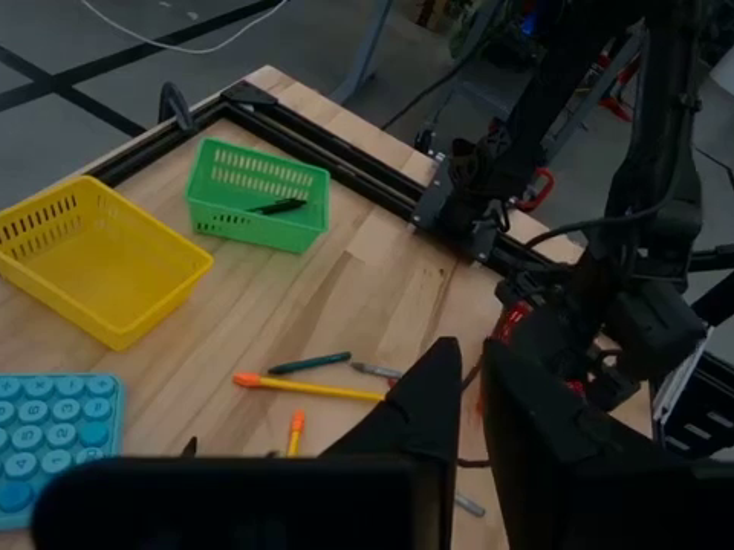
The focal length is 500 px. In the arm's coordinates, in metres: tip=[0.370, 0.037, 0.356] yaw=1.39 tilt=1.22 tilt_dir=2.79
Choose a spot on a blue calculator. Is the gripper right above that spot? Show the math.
Blue calculator: pixel (23, 425)
Spot straight below the gripper: below the picture
Offset right in the picture ≈ -0.179 m
Offset up in the picture ≈ 0.120 m
Picture right, in the arm's axes = (cos(yaw), sin(yaw)) = (cos(1.39), sin(1.39)) = (0.180, 0.984)
Picture up, in the arm's axes = (-sin(yaw), cos(yaw)) = (-0.984, 0.180)
Move = offset right · picture right + offset up · picture up = -0.179 · (0.180, 0.984) + 0.120 · (-0.984, 0.180) = (-0.150, -0.155) m
New position = tip + move = (0.370, 0.037) + (-0.150, -0.155) = (0.220, -0.118) m
Length of the move = √((-0.150)² + (-0.155)²) = 0.216 m
Lined up (within 0.02 m)? 0.216 ≥ 0.02, so no
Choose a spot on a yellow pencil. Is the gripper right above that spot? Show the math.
Yellow pencil: pixel (251, 381)
Spot straight below the gripper: below the picture
Offset right in the picture ≈ -0.039 m
Offset up in the picture ≈ 0.210 m
Picture right, in the arm's axes = (cos(yaw), sin(yaw)) = (cos(1.39), sin(1.39)) = (0.180, 0.984)
Picture up, in the arm's axes = (-sin(yaw), cos(yaw)) = (-0.984, 0.180)
Move = offset right · picture right + offset up · picture up = -0.039 · (0.180, 0.984) + 0.210 · (-0.984, 0.180) = (-0.214, -0.001) m
New position = tip + move = (0.370, 0.037) + (-0.214, -0.001) = (0.156, 0.036) m
Length of the move = √((-0.214)² + (-0.001)²) = 0.214 m
Lined up (within 0.02 m)? 0.214 ≥ 0.02, so no
